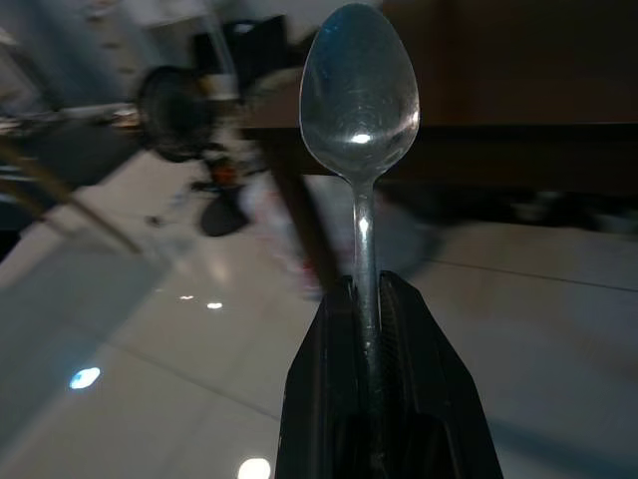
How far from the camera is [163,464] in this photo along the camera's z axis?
970 mm

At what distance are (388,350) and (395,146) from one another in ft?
0.22

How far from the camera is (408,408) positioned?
67mm

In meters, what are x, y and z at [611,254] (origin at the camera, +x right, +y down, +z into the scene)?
(0.687, 0.044, 0.948)

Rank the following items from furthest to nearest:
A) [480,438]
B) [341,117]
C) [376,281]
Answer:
[341,117], [376,281], [480,438]

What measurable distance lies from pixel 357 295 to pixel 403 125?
0.06 metres

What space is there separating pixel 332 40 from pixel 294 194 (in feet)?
1.29

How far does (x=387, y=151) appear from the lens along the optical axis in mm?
123

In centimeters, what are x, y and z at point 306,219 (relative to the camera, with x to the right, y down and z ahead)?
(-1.7, -2.4, 56.3)

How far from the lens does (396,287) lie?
0.305 feet

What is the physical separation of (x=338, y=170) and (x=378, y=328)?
0.06 meters

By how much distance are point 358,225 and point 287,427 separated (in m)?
0.06

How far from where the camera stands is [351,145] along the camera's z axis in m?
0.13

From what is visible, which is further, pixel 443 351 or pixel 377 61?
pixel 377 61

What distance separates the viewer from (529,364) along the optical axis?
86.3 centimetres

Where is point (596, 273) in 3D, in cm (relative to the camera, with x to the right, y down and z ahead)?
(64.1, 8.6, 93.1)

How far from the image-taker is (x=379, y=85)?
0.13 m

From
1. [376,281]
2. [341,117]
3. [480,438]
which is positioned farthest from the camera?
[341,117]

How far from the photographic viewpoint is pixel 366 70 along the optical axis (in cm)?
13.1

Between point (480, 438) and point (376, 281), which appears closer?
point (480, 438)

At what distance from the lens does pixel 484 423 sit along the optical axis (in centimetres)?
6.6

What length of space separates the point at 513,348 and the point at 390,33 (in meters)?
0.91
